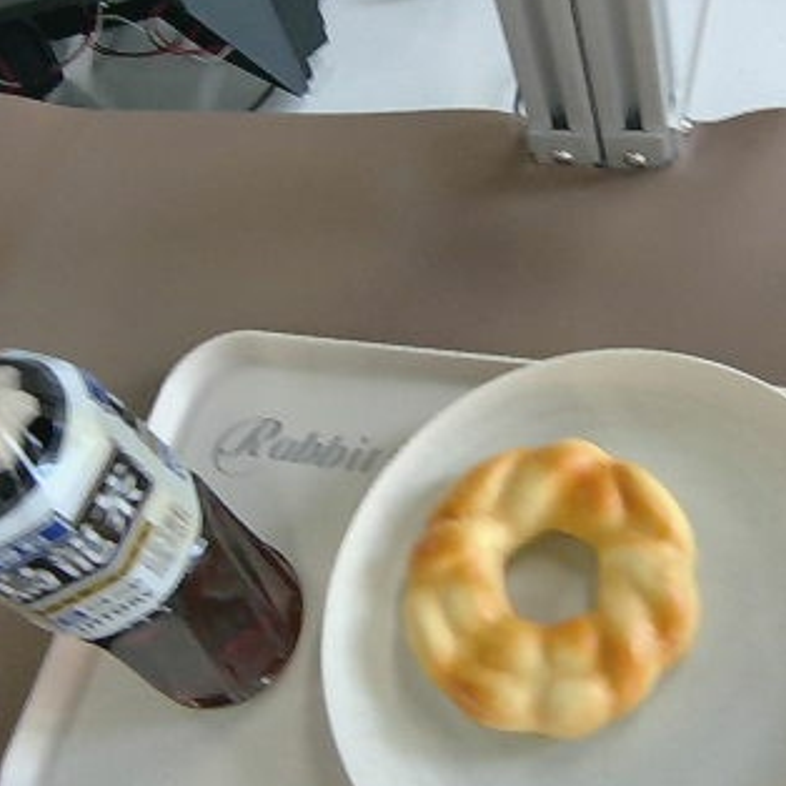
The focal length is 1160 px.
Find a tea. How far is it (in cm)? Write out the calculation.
Location: (61, 526)
Edge pixels: (13, 605), (127, 408)
Size in pixels = √((127 - 13)² + (605 - 408)²) = 228 px
Actual size ≈ 6.1 cm
Distance = focal length · actual size / size in pixels = 1160 · 6.1 / 228 = 31.0 cm
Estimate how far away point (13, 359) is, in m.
0.311
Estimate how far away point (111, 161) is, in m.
0.619
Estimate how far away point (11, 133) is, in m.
0.649
